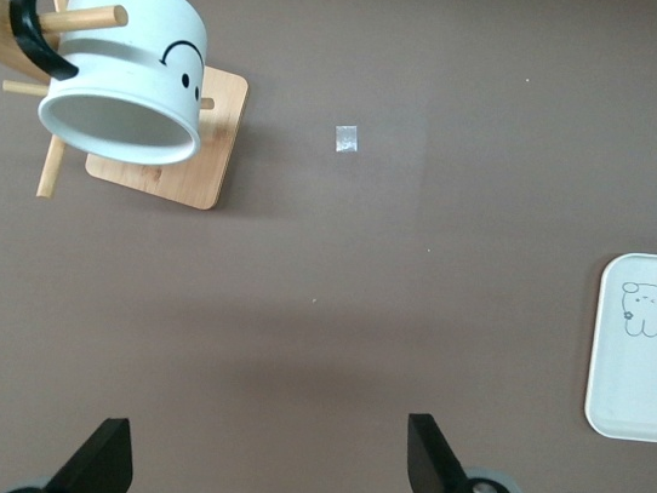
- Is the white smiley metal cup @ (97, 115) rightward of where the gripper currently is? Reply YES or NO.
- NO.
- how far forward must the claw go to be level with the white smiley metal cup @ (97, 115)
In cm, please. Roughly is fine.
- About 17 cm.
